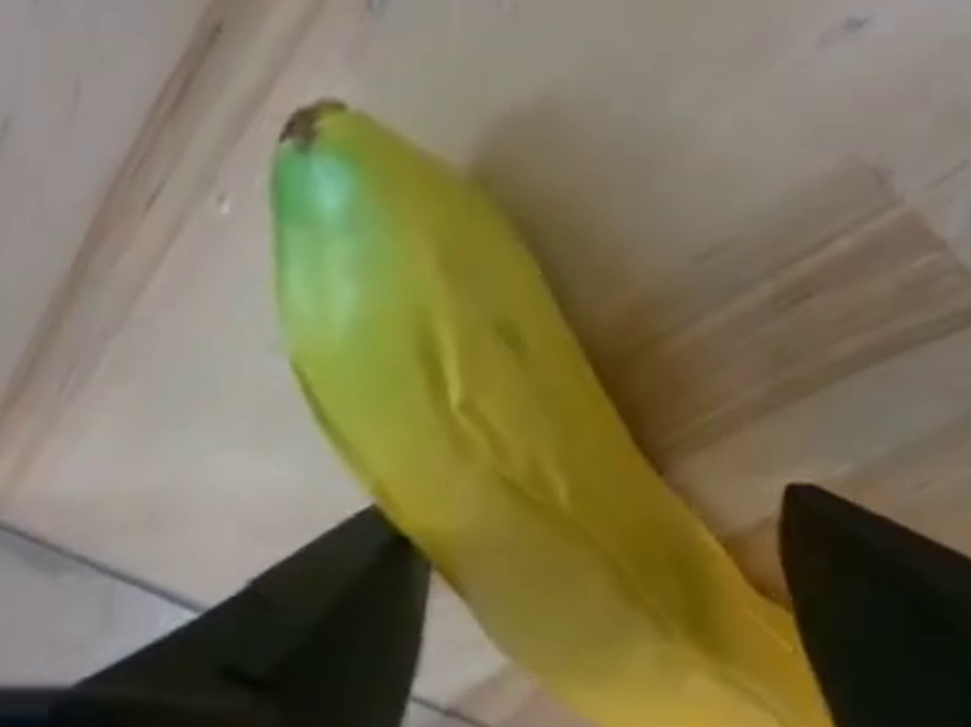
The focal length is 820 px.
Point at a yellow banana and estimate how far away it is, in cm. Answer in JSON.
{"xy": [481, 438], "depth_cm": 8.6}
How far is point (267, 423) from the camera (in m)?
0.121
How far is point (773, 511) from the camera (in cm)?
12.6
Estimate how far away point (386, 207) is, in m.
0.077
